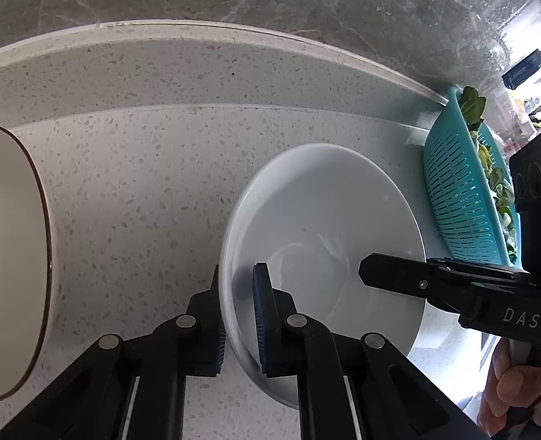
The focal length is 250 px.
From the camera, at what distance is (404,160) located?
291 millimetres

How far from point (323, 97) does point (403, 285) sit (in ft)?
0.596

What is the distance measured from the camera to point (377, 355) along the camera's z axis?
0.065m

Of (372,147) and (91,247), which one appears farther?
(372,147)

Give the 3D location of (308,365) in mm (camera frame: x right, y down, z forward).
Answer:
(11, 40, 61)

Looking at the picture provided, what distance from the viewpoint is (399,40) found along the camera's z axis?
17.6 centimetres

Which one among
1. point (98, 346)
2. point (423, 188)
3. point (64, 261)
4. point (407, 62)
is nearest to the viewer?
point (98, 346)

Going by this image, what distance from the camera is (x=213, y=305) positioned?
0.090 m

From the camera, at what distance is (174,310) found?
137mm

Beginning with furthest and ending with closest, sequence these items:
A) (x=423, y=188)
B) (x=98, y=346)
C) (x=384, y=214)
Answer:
(x=423, y=188) → (x=384, y=214) → (x=98, y=346)

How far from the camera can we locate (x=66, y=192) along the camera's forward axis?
12.6cm

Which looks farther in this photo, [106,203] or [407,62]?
[407,62]

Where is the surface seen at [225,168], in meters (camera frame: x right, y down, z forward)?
(-0.032, -0.037, 0.180)

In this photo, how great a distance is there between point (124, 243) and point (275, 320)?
0.107m

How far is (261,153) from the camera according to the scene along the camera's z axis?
19.7 centimetres

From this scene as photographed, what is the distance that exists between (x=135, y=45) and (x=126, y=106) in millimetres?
57

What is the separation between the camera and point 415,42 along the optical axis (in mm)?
179

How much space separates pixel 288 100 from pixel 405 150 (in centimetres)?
18.6

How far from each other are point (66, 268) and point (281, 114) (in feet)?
0.697

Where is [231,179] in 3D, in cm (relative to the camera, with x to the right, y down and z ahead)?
(-2.8, -2.9, 17.9)

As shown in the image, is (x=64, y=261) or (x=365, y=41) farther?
(x=365, y=41)

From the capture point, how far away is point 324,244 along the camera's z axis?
16.0 centimetres

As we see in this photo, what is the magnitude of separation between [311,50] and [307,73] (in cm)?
2.2
